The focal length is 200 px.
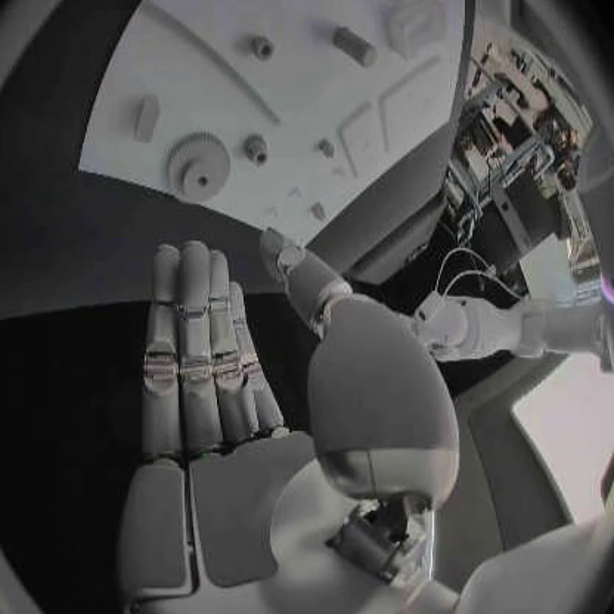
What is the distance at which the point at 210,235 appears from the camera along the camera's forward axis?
24.9cm

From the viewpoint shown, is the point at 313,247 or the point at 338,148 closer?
the point at 338,148

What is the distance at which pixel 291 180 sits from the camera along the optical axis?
0.822ft

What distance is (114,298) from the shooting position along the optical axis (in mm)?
202

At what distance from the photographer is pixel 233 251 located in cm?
31.2

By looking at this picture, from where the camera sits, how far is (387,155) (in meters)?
0.302

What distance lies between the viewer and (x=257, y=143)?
0.165 meters

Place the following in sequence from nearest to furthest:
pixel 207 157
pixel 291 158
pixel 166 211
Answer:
pixel 207 157
pixel 166 211
pixel 291 158

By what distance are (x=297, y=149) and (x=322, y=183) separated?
8.6 cm

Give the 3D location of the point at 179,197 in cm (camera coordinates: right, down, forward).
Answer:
(-12.2, -8.8, 15.8)

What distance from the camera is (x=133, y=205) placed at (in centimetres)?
14.1

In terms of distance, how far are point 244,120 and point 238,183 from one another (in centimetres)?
6.6

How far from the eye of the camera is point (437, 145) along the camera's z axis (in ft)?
1.140

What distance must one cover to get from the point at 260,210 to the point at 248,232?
0.144ft

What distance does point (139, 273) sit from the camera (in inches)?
8.25

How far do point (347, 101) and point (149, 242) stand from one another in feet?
0.867

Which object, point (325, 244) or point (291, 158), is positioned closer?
point (291, 158)

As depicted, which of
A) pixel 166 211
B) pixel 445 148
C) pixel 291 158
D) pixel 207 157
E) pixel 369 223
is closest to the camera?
pixel 207 157

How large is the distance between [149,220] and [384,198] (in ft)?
1.609

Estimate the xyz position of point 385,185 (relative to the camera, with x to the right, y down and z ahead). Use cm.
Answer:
(18.1, -22.0, 40.4)

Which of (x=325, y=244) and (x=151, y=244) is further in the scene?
(x=325, y=244)

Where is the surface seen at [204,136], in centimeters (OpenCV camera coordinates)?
(-8.5, -12.0, 13.4)

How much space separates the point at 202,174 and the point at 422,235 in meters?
1.555
